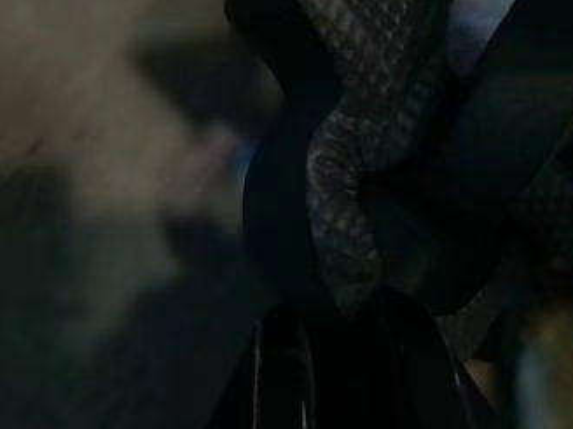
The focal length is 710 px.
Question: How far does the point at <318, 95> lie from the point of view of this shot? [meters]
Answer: 0.099 meters

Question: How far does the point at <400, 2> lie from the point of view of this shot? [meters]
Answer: 0.102 meters

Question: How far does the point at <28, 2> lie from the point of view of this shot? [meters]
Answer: 0.148 meters

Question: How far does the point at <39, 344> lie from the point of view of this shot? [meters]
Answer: 0.125 meters

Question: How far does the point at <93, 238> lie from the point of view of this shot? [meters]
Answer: 0.138 meters

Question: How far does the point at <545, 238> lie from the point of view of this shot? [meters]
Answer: 0.119 meters

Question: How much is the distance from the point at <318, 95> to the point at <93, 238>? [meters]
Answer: 0.062 meters

